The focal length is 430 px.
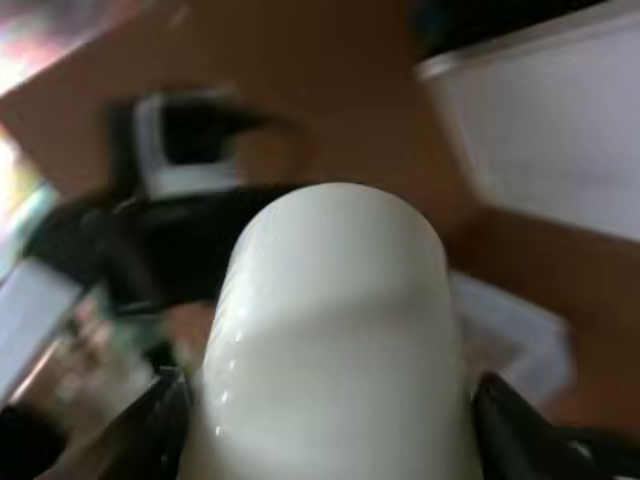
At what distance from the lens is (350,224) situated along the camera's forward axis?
3.79 inches

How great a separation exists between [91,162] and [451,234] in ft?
2.669

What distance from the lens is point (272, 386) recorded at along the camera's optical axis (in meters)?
0.074

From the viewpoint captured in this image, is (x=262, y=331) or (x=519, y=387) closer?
(x=262, y=331)

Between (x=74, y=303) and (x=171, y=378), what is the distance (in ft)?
1.005

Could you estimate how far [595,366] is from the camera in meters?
0.590

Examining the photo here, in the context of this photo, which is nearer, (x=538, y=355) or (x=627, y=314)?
(x=538, y=355)

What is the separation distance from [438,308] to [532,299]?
75.4 cm

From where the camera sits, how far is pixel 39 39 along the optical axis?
1813 mm

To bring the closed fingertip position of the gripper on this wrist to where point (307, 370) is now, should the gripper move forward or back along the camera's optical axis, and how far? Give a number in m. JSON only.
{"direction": "back", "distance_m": 0.020}

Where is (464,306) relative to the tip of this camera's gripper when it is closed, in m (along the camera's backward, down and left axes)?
(-0.722, 0.090, -0.274)

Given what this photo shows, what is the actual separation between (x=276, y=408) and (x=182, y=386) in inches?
0.83

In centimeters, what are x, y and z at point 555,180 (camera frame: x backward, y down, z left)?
(-84.8, -11.6, -46.3)

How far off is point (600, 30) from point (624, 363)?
452 mm

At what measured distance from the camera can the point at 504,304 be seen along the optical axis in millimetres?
665

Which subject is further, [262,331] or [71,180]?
[71,180]

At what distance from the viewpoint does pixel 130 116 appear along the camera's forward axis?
298mm

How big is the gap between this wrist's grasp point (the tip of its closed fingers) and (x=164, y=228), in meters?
0.194

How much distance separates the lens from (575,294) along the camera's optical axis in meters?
0.713

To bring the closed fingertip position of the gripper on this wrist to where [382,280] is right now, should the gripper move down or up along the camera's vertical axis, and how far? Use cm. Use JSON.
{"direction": "up", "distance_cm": 2.7}

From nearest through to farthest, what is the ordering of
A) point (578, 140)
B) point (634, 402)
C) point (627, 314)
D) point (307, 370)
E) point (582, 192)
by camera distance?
point (307, 370)
point (634, 402)
point (627, 314)
point (578, 140)
point (582, 192)

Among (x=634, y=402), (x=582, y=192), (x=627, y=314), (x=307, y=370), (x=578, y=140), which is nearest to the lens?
(x=307, y=370)

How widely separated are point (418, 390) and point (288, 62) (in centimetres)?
87.7

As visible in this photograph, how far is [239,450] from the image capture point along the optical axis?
71 mm

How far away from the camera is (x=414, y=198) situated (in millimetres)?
1041

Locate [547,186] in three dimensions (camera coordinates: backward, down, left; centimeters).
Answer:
(-87.7, -11.0, -46.2)

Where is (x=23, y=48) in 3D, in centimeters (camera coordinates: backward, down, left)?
(-180.2, -80.9, 125.3)
